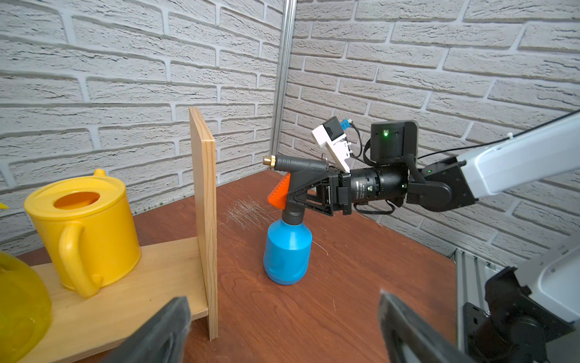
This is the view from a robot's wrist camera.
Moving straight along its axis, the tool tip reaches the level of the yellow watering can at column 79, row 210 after 13 cm.
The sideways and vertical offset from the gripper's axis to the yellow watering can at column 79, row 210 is 23 cm to the left and 4 cm down.
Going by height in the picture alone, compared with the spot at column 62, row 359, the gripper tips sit higher.
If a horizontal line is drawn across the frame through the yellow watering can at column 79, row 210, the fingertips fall below it.
